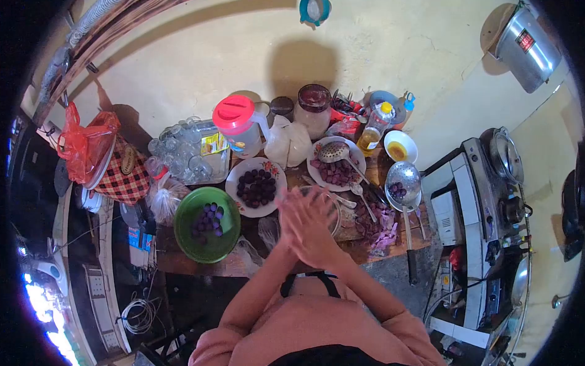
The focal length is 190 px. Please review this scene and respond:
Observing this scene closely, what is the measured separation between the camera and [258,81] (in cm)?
57.2

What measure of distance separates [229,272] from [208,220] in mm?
194

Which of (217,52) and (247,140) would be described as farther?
(247,140)

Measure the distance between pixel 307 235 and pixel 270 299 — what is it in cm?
17.0

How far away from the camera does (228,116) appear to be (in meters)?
0.51

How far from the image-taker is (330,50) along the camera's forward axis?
0.46 m

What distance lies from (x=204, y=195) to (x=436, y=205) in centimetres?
175.5

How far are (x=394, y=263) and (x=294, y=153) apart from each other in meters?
1.24

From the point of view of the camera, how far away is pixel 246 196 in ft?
2.08

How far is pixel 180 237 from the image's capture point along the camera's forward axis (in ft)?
1.75

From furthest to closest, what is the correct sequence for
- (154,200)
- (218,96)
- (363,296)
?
(218,96)
(154,200)
(363,296)

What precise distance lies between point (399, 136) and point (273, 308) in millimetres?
739

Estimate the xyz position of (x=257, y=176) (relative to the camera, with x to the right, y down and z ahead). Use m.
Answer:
(-0.122, -0.022, 0.655)

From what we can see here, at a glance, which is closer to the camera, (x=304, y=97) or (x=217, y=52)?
(x=217, y=52)

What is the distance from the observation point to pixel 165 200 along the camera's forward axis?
0.55 m

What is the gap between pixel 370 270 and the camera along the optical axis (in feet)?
4.10

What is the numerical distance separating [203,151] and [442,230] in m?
1.90

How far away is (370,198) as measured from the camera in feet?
2.03

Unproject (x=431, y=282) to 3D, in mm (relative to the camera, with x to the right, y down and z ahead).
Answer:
(1259, 917, 1216)

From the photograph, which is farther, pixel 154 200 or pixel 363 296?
pixel 154 200

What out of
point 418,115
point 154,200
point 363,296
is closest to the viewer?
point 363,296

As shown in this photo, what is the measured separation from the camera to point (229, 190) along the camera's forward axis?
63.9cm

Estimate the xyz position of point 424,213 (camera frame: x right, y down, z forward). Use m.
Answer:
(0.531, 0.122, 0.627)
